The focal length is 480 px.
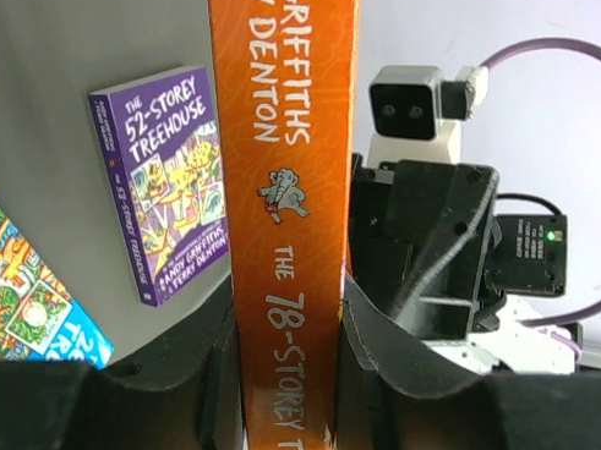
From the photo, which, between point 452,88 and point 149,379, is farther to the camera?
point 452,88

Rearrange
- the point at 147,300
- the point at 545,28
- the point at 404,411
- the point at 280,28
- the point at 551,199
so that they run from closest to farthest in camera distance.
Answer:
the point at 404,411 < the point at 280,28 < the point at 147,300 < the point at 545,28 < the point at 551,199

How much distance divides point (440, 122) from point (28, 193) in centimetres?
27.8

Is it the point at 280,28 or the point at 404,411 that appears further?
the point at 280,28

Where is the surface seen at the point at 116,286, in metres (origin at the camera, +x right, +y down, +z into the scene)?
(-0.160, 0.054, 0.411)

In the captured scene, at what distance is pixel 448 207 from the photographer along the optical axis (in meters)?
0.262

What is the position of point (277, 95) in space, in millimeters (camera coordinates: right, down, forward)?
(-4, -23, 84)

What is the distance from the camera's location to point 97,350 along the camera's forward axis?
1.209 feet

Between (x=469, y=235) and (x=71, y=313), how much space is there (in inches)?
10.84

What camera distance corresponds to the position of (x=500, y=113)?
70.9cm

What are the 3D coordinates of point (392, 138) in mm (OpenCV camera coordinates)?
(61, -57, 319)

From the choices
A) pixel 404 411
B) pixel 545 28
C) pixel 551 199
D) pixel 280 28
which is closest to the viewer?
pixel 404 411

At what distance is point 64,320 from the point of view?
0.335m

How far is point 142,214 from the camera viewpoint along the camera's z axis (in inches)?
15.92

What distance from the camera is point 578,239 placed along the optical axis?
76.5 cm

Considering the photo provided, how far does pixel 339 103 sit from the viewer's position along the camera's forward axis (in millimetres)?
84

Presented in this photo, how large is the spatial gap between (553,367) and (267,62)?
52.1 cm

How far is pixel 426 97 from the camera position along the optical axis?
0.942ft

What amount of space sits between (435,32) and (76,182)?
0.542 m

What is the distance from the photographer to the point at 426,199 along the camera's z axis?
0.283 metres

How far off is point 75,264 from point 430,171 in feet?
0.893

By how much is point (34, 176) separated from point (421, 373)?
0.328 meters

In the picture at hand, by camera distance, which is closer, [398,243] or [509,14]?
[398,243]
